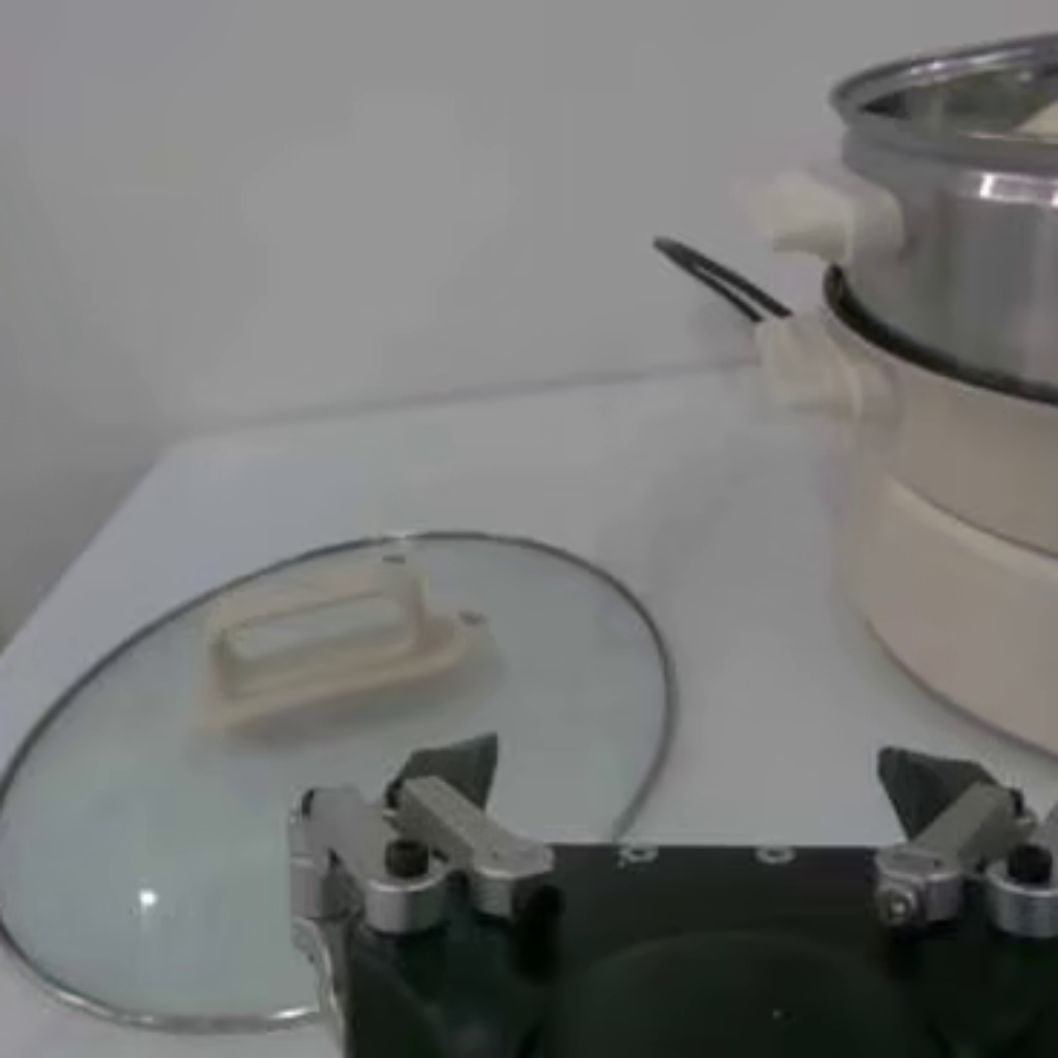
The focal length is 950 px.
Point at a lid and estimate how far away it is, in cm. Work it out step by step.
Position in the image: (401, 645)
Endpoints: (10, 948), (626, 589)
Apparent size = sqrt((626 - 10)^2 + (948 - 589)^2) = 713 px
True size ≈ 27.4 cm
Distance = focal length * true size / apparent size = 950 * 27.4 / 713 = 36.5 cm
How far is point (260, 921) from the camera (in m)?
0.314
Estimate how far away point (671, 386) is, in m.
0.676
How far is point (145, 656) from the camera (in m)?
0.445
